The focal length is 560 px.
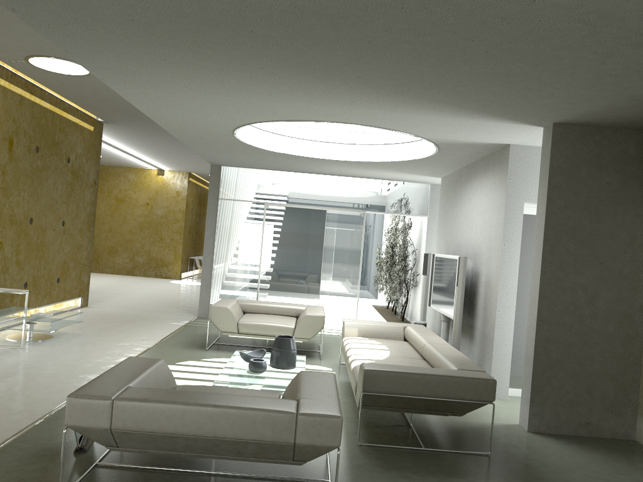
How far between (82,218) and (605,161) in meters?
8.00

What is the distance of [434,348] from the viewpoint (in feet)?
17.3

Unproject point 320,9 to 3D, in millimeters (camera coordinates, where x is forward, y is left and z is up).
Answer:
(2898, 5, 1207)

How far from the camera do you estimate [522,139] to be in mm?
5636

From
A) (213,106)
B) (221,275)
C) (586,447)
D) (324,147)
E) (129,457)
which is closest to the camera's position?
(129,457)

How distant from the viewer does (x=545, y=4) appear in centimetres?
263

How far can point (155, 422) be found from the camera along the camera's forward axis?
9.67ft

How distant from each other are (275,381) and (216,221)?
5.21 meters

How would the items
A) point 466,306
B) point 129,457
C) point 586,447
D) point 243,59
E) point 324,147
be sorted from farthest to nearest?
point 324,147, point 466,306, point 586,447, point 243,59, point 129,457

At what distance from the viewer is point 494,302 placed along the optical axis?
5973 mm

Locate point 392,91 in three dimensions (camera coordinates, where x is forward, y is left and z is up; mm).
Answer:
(4314, -552, 1155)

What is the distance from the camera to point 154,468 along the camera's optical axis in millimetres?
3449

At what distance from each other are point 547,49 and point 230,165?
7.13 metres

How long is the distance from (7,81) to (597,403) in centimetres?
743

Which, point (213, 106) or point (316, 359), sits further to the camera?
point (316, 359)

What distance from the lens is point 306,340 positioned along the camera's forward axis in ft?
23.2

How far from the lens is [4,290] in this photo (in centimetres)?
622

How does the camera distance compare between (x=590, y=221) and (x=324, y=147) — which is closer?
(x=590, y=221)

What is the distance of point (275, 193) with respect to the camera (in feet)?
32.2

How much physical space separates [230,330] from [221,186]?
3517mm

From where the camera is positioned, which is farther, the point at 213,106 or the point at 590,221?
the point at 213,106

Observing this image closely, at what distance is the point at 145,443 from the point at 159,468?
1.65 feet

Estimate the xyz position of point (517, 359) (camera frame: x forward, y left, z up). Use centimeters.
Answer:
(606, -214, -129)
